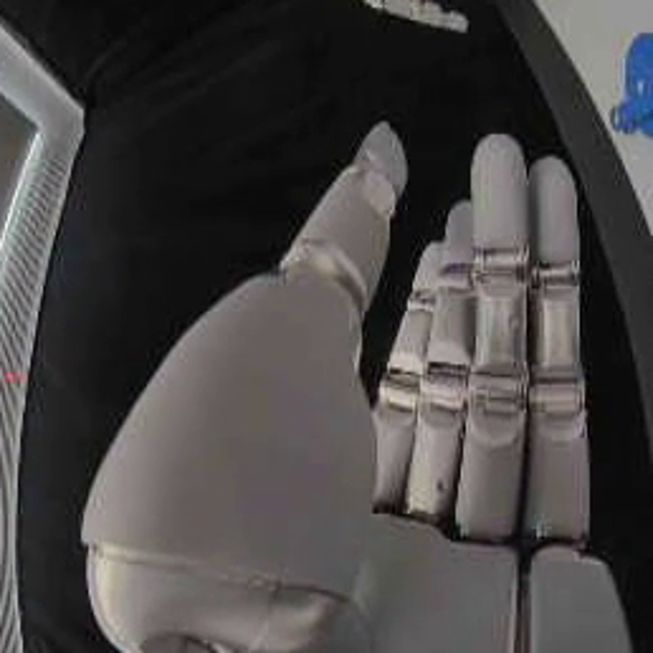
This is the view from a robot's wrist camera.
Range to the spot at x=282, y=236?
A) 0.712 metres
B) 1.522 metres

A)

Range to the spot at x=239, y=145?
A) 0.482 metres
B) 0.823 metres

B)

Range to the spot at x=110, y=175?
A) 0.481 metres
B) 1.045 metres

B)

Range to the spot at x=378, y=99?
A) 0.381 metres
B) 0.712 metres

B)

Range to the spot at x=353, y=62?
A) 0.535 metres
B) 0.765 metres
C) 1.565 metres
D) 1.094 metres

B)

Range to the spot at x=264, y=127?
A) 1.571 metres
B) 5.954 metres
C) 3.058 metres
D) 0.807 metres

D)

